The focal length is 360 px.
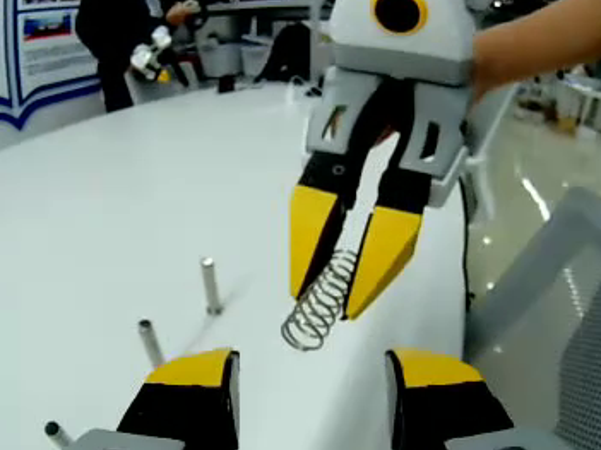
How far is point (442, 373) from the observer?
0.086 m

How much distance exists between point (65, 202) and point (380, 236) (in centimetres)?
56.9

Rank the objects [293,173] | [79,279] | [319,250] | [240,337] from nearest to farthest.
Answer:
[319,250] < [240,337] < [79,279] < [293,173]

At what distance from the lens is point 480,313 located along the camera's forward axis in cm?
31.3

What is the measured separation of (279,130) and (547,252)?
2.494 ft

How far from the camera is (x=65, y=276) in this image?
0.357 m

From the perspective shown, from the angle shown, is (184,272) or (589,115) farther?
(589,115)

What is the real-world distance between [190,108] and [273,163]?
0.658 meters

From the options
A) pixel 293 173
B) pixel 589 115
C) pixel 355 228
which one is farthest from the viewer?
pixel 589 115

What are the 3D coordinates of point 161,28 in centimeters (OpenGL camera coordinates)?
(-59.9, 81.8, -129.5)

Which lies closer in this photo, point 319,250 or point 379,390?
point 319,250

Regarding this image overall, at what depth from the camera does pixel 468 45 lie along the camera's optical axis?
0.151 meters

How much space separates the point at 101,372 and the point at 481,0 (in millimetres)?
371

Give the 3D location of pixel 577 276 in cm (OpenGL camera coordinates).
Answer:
(21.0, -4.6, -21.7)

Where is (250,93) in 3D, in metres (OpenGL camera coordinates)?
(-0.213, 0.555, -1.457)

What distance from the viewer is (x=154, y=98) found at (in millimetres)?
1375

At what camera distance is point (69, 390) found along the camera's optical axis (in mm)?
230

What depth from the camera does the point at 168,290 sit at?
1.171ft

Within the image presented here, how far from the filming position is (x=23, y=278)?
0.342 meters

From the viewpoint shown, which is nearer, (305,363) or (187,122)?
(305,363)

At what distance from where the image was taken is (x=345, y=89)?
0.184 metres

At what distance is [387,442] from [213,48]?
8.637 ft

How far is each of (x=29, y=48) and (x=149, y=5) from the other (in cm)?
100.7
